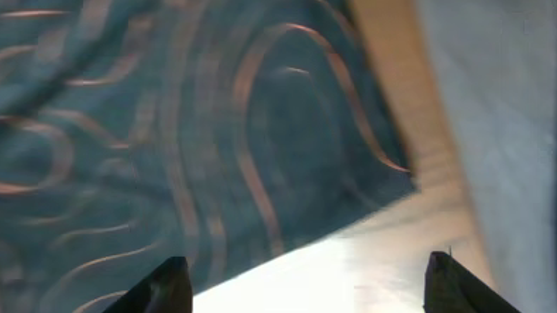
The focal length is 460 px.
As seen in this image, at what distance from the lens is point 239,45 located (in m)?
0.21

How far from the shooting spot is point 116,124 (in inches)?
8.78

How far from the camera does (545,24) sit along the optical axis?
0.583 ft

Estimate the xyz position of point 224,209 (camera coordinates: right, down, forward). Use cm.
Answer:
(-2.6, 2.6, 23.2)

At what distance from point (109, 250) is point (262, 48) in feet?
0.43

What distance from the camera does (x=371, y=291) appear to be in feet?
0.78

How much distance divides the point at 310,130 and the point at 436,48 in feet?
0.22

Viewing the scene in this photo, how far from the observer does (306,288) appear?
241 mm

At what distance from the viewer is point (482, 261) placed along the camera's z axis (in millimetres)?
229

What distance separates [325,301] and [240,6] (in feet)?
0.50

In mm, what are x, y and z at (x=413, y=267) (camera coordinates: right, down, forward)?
(69, 56, 233)

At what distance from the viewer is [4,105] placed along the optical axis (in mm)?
224

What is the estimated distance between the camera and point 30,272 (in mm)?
250

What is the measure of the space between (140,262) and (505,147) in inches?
7.32

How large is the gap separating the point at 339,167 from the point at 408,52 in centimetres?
6.3

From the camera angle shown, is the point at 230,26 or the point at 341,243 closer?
the point at 230,26

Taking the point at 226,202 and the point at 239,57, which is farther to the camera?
the point at 226,202

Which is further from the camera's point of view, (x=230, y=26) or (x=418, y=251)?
(x=418, y=251)

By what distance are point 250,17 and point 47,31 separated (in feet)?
0.31

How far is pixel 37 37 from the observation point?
8.41 inches

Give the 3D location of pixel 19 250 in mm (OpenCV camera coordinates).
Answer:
(-133, 48, 247)
